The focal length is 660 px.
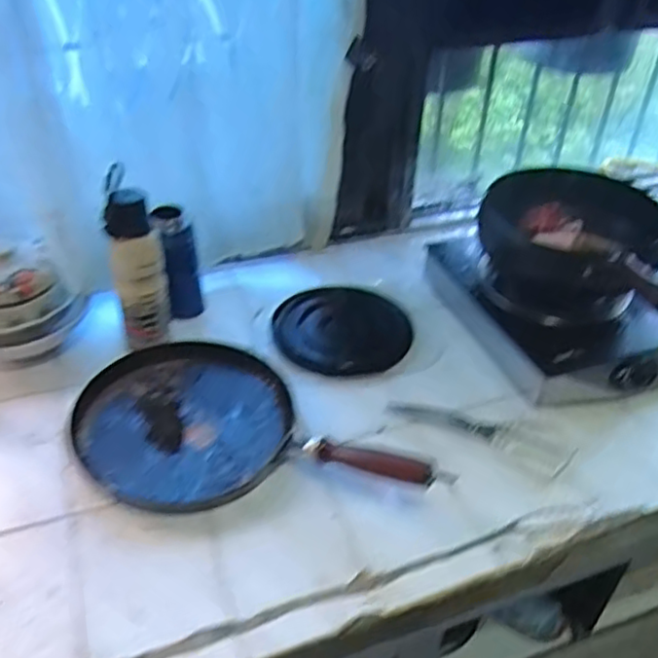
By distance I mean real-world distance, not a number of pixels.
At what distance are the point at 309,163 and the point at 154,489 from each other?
0.57 meters

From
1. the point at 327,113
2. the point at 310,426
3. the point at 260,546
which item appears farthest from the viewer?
the point at 327,113

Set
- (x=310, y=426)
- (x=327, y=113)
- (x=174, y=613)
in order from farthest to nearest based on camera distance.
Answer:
(x=327, y=113) > (x=310, y=426) > (x=174, y=613)

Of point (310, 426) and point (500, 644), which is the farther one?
point (500, 644)

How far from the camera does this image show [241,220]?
1088mm

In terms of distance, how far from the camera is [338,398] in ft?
2.99

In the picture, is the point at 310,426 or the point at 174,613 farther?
the point at 310,426

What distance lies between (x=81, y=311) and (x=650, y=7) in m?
1.19

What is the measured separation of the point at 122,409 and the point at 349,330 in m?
0.36

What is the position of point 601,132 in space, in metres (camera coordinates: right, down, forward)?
(0.583, -0.421, 1.411)

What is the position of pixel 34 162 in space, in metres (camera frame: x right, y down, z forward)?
(-0.422, -0.239, 0.943)

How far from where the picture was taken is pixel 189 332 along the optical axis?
3.267 feet

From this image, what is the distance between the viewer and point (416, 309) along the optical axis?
1.06m

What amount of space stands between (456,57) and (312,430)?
763 mm

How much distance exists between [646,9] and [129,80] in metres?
1.00

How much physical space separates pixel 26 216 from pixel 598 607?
121.5 cm

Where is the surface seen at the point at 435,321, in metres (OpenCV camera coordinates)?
(0.166, -0.011, 1.027)

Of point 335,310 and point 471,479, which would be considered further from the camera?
point 335,310

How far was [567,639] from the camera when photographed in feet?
4.20

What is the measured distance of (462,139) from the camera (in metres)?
1.28

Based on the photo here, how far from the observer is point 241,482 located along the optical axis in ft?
2.64

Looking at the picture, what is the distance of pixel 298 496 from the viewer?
797mm

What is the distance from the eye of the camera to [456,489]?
802 millimetres
